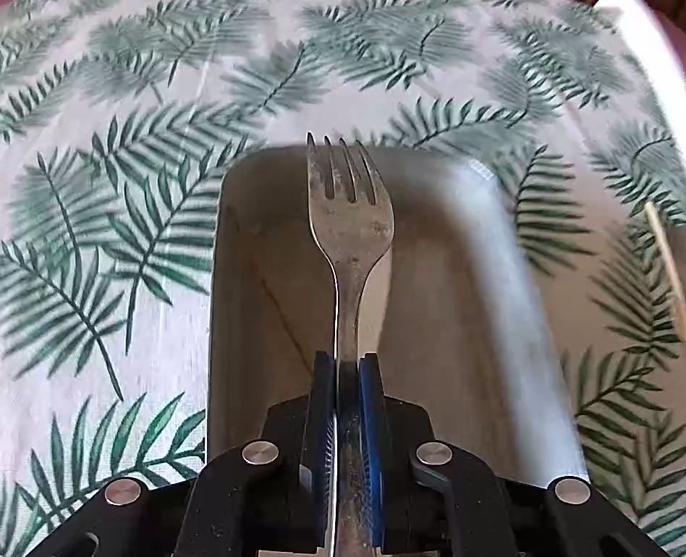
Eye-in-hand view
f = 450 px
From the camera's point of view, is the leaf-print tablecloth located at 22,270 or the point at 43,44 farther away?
The point at 43,44, it's more distant.
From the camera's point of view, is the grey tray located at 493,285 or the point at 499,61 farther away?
The point at 499,61, it's more distant.
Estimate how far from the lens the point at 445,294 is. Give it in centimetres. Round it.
22 centimetres or so.
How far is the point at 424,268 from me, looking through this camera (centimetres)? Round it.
I'd say 23 centimetres.
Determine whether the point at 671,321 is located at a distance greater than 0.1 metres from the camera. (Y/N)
Y
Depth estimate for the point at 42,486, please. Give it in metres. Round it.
The camera is 0.15 metres from the point at 42,486.
